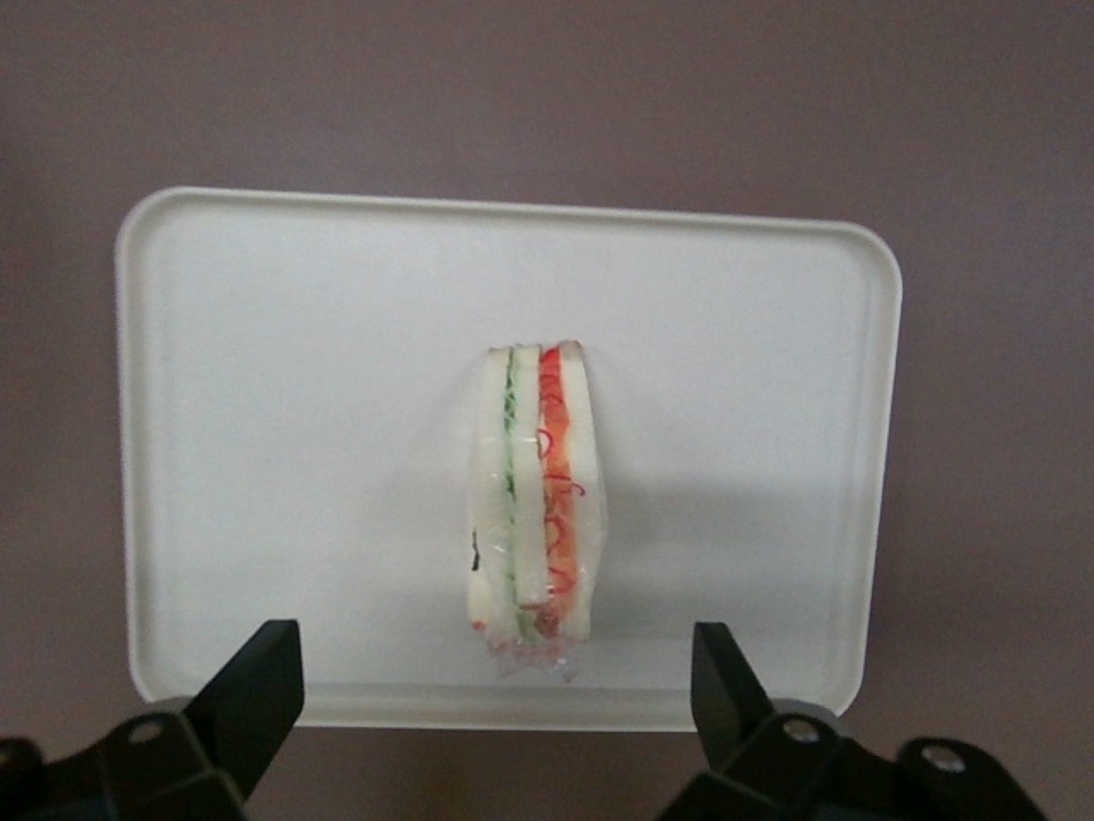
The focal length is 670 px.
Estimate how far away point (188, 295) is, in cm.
31.6
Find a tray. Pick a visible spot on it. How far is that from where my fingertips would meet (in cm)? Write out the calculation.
Where the fingertips would meet: at (502, 631), depth ~ 16.3 cm
Tray: at (305, 334), depth ~ 32.1 cm
Ahead = object depth - fingertip depth = 32.1 - 16.3 = 15.8 cm
Right of the fingertips ~ -10.8 cm
Down from the fingertips ~ -9.4 cm
Total distance = sqrt(ahead**2 + right**2 + down**2) = sqrt(15.8**2 + (-10.8)**2 + (-9.4)**2) = 21.3 cm
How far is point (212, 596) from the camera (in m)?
0.333
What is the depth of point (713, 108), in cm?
31.9
